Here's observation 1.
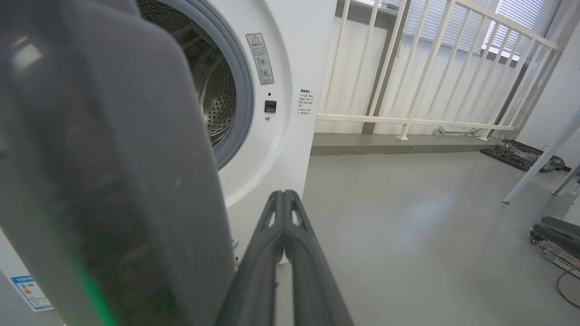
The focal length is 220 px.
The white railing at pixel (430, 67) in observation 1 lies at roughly 1.34 metres from the camera.
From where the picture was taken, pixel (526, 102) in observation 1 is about 1.74 metres away.
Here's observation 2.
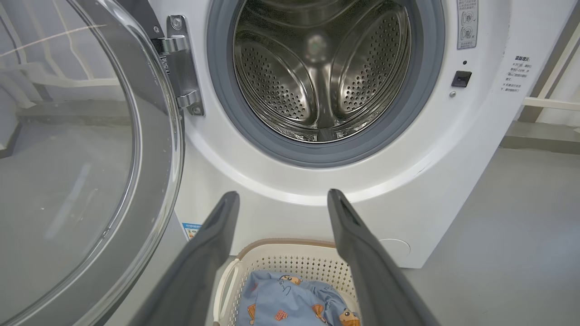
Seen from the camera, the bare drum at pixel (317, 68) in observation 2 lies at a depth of 0.58 metres.
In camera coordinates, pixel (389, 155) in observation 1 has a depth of 1.52 metres.
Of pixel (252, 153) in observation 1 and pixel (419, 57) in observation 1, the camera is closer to pixel (252, 153) in observation 1.
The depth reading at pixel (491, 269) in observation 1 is 0.71 metres.
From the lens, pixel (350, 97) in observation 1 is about 1.44 metres away.
